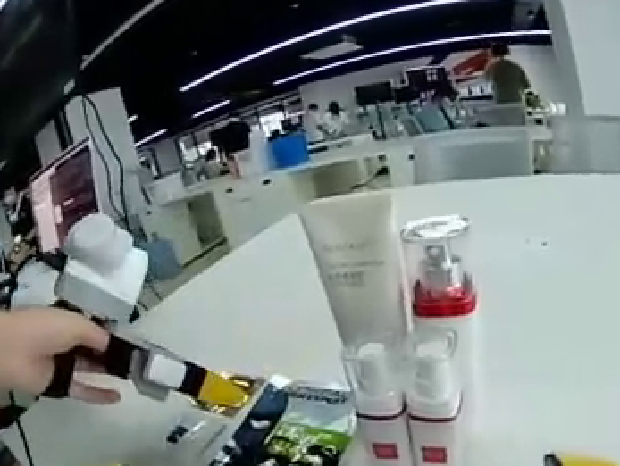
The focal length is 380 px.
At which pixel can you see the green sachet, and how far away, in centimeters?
(281,463), 25.1 centimeters

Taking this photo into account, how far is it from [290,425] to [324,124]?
5490 mm

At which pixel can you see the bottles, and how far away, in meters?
[415,388], 0.171 meters

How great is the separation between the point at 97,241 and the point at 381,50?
229.88 inches

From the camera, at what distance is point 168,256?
3.447 metres

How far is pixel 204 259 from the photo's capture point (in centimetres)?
369.8

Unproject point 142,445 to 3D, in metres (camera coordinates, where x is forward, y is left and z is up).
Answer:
(0.312, 0.178, -0.208)

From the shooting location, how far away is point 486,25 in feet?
14.892

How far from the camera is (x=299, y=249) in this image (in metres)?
0.805

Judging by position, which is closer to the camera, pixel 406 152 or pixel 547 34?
pixel 406 152

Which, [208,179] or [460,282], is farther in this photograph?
[208,179]

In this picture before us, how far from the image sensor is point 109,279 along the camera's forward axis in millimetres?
255

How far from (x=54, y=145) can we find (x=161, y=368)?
15.774 feet

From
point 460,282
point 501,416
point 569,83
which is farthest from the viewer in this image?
point 569,83

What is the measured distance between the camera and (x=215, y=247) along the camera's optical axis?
3.959 m

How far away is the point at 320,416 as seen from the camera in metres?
0.295

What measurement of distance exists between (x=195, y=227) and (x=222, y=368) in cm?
371.5

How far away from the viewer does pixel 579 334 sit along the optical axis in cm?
29.3

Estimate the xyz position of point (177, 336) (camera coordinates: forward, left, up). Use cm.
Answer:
(54.5, 20.9, -15.5)
